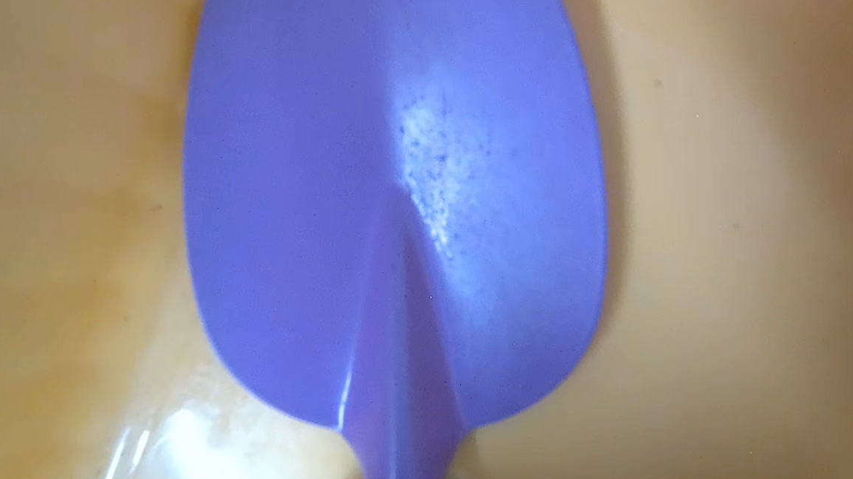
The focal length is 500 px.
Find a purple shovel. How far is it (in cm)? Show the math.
Location: (395, 155)
Edge pixels: (188, 254), (605, 254)
Size in pixels = 605 - 188 = 417 px
Actual size: about 7.1 cm
Depth = focal length * actual size / size in pixels = 500 * 7.1 / 417 = 8.5 cm
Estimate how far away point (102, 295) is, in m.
0.095
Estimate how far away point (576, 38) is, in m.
0.080
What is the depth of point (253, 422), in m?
0.096
